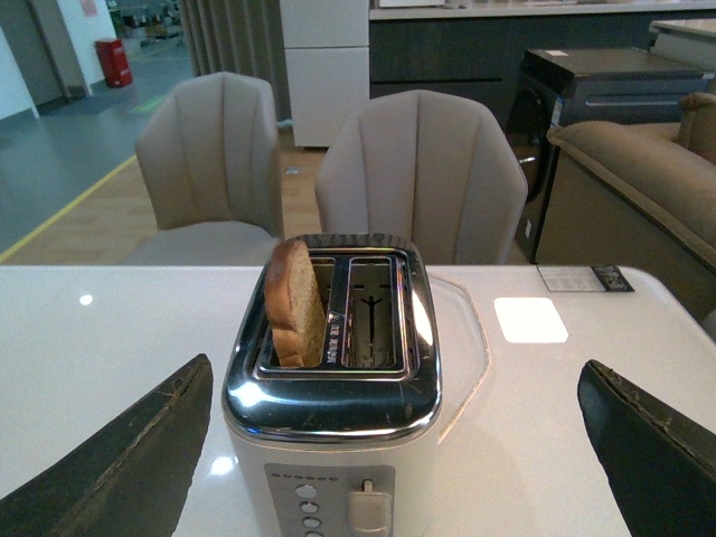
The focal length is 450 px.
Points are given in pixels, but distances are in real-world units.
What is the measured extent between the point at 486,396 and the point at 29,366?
0.594 meters

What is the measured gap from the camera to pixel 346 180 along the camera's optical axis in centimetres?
105.3

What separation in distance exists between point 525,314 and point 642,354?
0.512ft

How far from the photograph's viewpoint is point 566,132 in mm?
1622

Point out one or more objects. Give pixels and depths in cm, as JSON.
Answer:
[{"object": "toaster", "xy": [336, 415], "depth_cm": 27.6}, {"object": "bread", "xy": [294, 302], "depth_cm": 32.8}]

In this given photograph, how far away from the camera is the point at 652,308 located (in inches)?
26.34

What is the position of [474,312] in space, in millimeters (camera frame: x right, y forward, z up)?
(172, 656, -57)

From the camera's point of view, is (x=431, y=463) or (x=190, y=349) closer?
(x=431, y=463)

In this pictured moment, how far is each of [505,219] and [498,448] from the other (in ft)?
2.241

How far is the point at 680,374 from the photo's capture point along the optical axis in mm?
560

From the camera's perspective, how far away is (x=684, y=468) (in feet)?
0.236

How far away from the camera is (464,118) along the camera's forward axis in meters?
1.059

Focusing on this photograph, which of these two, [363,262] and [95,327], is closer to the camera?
[363,262]

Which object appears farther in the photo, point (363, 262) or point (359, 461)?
point (363, 262)

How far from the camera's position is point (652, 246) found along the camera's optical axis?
3.908 feet

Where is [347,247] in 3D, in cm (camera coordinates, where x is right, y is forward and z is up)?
(-1.1, 43.7, 2.5)

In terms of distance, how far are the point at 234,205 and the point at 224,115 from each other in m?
0.289

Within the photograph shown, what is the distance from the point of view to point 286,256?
1.140ft
